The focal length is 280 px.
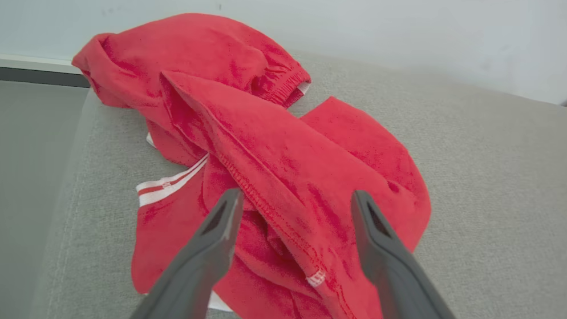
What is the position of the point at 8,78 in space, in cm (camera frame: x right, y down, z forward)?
(-60.4, -17.8, 62.8)

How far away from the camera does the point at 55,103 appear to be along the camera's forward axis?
64.4 cm

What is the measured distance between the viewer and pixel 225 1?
535 millimetres

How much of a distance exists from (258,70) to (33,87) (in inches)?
27.59

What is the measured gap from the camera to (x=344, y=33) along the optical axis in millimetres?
597

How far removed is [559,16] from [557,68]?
6.96 inches

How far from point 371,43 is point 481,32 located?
0.805 ft

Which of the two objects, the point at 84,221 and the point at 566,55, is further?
the point at 566,55

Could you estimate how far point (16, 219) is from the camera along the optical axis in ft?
1.61

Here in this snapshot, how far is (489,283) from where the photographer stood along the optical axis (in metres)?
0.21

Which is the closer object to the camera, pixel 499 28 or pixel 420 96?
pixel 420 96

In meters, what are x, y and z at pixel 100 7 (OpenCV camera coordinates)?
(-0.333, -0.277, 0.531)

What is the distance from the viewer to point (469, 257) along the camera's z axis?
225mm

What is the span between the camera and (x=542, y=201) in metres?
0.28

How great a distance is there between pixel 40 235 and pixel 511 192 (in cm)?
71.0

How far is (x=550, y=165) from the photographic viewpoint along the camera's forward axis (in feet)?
1.07

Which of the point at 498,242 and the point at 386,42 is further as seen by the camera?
the point at 386,42

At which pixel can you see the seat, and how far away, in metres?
(507, 210), 0.265 metres
